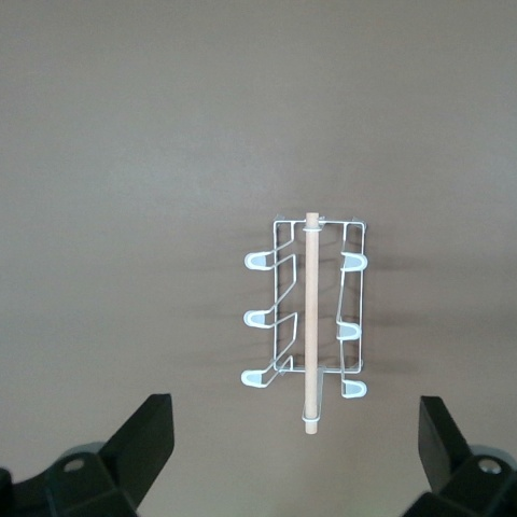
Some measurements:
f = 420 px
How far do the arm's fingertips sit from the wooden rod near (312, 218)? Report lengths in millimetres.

298 mm

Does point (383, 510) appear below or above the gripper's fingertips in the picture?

below

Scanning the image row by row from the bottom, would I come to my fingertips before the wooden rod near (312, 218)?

yes

